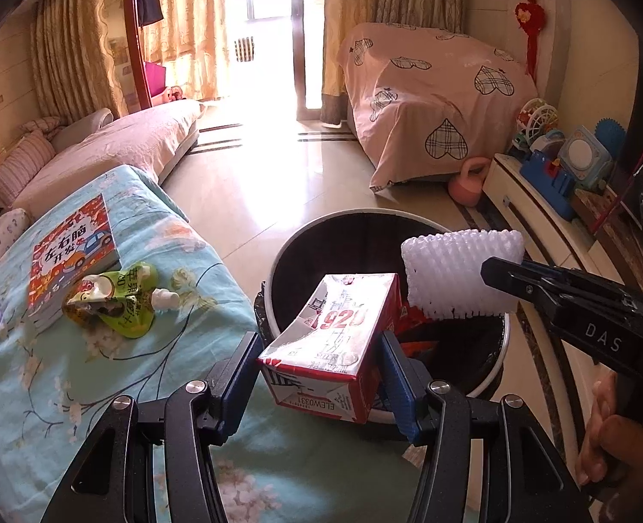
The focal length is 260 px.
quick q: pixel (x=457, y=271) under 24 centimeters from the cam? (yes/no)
yes
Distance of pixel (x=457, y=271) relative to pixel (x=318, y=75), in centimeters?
Around 211.7 centimeters.
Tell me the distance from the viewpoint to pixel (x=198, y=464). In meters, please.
0.043 meters from the camera.
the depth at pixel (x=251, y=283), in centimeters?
Maybe 87.5 centimeters.
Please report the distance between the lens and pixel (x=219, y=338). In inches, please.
Maybe 7.5 inches.
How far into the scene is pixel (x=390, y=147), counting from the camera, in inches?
Somewhere near 38.2 inches.
